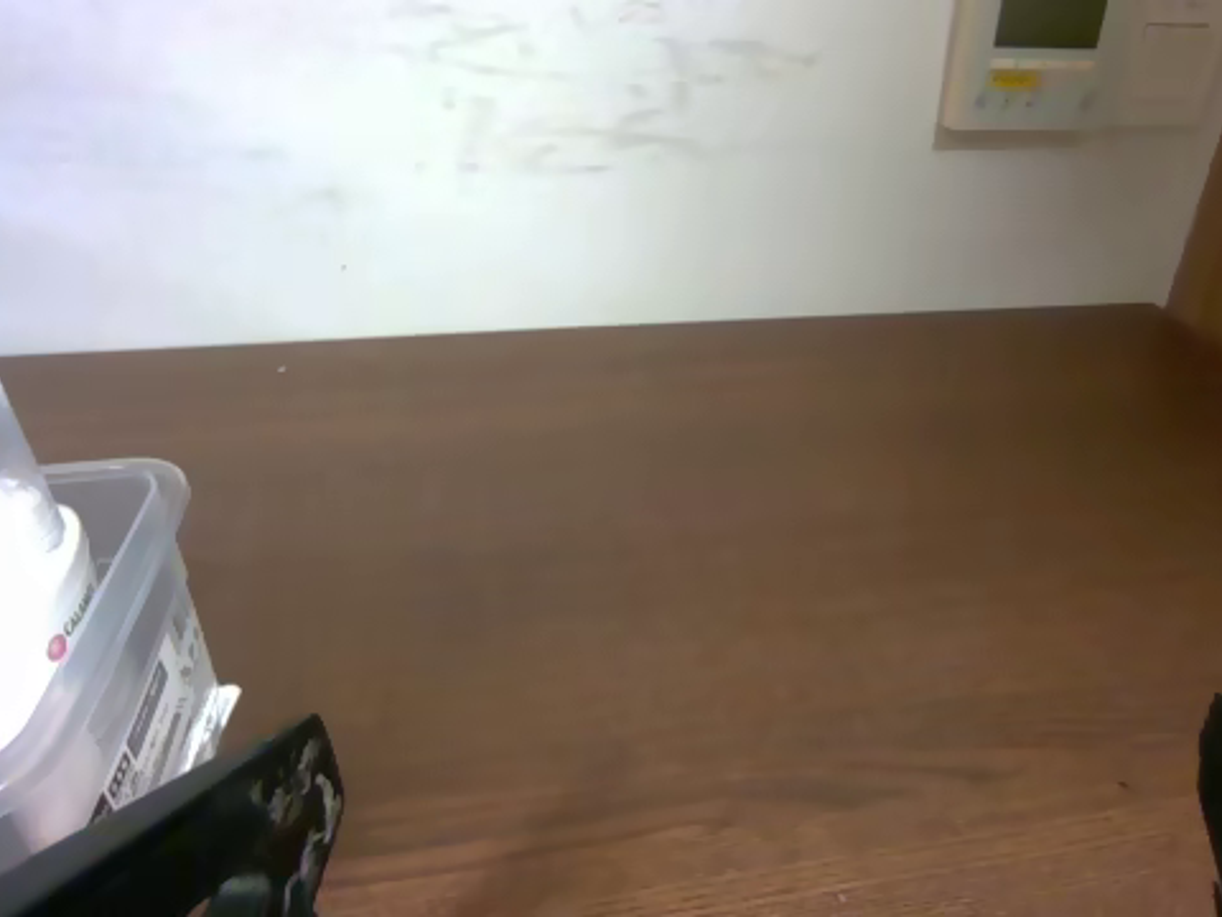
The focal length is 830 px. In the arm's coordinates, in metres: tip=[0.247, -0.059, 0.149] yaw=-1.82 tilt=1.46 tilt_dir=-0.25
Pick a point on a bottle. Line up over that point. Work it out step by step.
Bottle: pixel (8, 548)
Going straight down, the gripper lands: below the picture
Error right in the picture ≈ -0.178 m
Error up in the picture ≈ 0.097 m
Picture right, in the arm's axes = (cos(yaw), sin(yaw)) = (cos(-1.82), sin(-1.82)) = (-0.247, -0.969)
Picture up, in the arm's axes = (-sin(yaw), cos(yaw)) = (0.969, -0.247)
Move = error right × picture right + error up × picture up = -0.178 × (-0.247, -0.969) + 0.097 × (0.969, -0.247) = (0.138, 0.149) m
Goal = tip + move = (0.247, -0.059) + (0.138, 0.149) = (0.385, 0.090) m
Distance to move = √(0.138² + 0.149²) = 0.203 m
Lined up to begin with (within 0.02 m)? 0.203 ≥ 0.02, so no
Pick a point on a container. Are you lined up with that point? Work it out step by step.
Container: pixel (110, 739)
Going straight down, the gripper lands: below the picture
Error right in the picture ≈ -0.152 m
Error up in the picture ≈ 0.075 m
Picture right, in the arm's axes = (cos(yaw), sin(yaw)) = (cos(-1.82), sin(-1.82)) = (-0.247, -0.969)
Picture up, in the arm's axes = (-sin(yaw), cos(yaw)) = (0.969, -0.247)
Move = error right × picture right + error up × picture up = -0.152 × (-0.247, -0.969) + 0.075 × (0.969, -0.247) = (0.110, 0.129) m
Goal = tip + move = (0.247, -0.059) + (0.110, 0.129) = (0.357, 0.070) m
Distance to move = √(0.110² + 0.129²) = 0.170 m
Lined up (within 0.02 m)? 0.170 ≥ 0.02, so no
